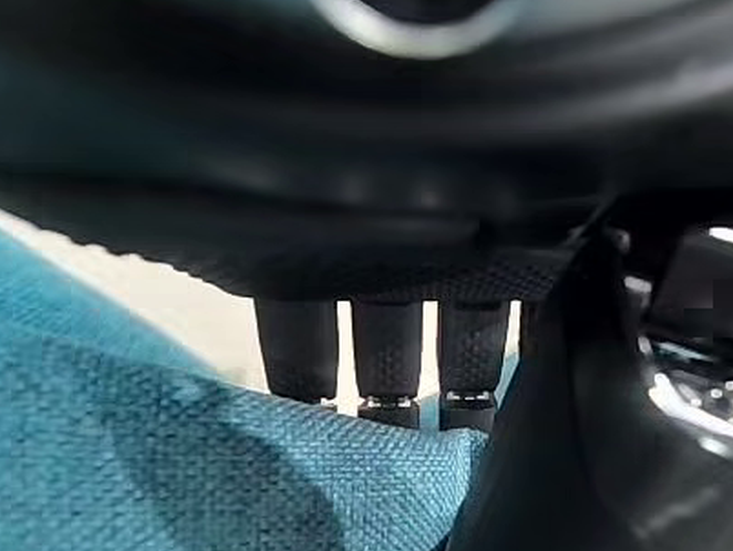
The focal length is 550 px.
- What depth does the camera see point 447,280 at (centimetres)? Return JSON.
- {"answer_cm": 8.2}
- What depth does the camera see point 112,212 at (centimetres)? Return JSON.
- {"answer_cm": 7.4}
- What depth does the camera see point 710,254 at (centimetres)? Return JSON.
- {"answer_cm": 5.9}
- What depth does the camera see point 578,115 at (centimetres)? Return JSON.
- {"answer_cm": 5.6}
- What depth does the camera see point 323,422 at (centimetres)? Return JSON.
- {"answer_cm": 9.3}
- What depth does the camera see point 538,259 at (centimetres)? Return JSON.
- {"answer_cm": 7.1}
